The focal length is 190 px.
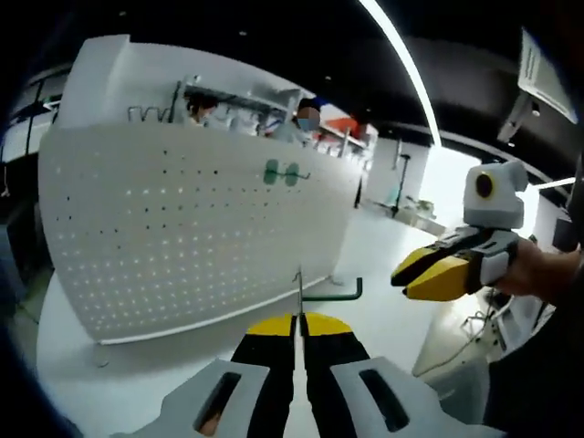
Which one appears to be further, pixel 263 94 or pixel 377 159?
pixel 377 159

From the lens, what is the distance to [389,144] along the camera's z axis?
4.678m

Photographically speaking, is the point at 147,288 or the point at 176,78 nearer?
the point at 147,288

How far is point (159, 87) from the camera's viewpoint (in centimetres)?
153.4

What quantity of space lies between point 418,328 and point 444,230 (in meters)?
2.807

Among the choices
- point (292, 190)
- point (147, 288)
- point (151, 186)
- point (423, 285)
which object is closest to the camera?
point (423, 285)

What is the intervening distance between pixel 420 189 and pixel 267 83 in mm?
4491

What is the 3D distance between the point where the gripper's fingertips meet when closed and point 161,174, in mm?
224

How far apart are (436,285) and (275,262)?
35.9cm

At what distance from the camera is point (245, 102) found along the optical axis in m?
2.191

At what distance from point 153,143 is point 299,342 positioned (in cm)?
43.5

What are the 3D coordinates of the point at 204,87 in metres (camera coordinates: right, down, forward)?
(-0.971, -1.469, 1.556)

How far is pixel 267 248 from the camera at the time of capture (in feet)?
1.288

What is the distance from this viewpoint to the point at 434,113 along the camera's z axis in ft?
9.033

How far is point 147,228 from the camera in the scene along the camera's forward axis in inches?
8.50

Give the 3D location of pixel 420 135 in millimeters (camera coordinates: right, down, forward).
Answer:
(3609, -2509, 4307)

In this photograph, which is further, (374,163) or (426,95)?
(374,163)

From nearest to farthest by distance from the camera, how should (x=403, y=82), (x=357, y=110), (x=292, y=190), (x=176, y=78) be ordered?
(x=292, y=190) < (x=176, y=78) < (x=403, y=82) < (x=357, y=110)

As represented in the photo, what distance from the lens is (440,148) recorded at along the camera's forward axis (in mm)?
4010

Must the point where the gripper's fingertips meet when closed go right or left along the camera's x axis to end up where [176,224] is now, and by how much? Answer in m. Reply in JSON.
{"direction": "left", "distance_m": 0.170}

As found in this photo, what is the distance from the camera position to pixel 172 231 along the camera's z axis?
245 mm

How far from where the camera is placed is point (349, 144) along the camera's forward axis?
404.6 centimetres

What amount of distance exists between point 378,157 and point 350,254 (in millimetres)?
4924

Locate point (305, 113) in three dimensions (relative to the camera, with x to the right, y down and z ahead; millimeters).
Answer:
(92, -941, 1485)

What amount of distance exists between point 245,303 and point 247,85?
303.5 centimetres

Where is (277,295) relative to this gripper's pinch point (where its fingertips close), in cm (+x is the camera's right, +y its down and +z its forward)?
(-4.0, 13.5, 35.0)

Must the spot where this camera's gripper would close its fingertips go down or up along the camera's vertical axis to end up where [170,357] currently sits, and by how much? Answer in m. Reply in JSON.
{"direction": "down", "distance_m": 0.193}
